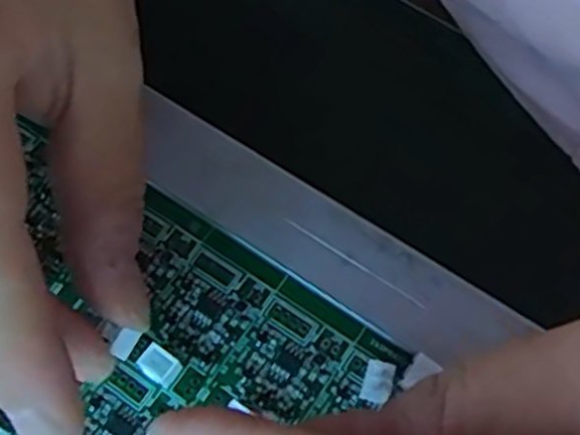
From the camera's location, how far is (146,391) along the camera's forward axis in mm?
170

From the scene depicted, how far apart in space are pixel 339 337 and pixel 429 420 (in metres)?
0.06

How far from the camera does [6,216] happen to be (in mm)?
119

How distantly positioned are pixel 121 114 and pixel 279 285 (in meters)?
0.06

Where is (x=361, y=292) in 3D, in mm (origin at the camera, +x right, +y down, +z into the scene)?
(17, 18, 178)

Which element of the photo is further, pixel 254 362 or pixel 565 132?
pixel 565 132

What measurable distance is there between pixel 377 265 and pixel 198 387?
0.166ft

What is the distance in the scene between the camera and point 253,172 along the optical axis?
0.19 meters

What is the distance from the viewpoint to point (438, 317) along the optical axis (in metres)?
0.17

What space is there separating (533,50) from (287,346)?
0.10 m

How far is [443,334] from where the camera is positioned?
0.562 ft

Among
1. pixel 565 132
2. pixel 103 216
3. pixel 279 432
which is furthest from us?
pixel 565 132

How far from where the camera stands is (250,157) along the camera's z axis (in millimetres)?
189

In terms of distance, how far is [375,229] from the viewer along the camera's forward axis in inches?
7.22

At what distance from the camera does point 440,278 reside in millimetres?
176

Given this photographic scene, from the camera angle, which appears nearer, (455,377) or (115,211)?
(455,377)

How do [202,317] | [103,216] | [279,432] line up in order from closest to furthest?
1. [279,432]
2. [103,216]
3. [202,317]

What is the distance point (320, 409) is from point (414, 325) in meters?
0.03

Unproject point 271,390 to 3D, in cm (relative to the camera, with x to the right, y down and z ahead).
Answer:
(-0.4, 3.9, 17.0)

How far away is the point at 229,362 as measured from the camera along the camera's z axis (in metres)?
0.17

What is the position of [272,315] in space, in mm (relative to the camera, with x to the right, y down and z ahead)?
(-4, 23, 177)

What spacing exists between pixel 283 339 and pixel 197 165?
0.157ft

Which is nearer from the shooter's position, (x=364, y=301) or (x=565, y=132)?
(x=364, y=301)
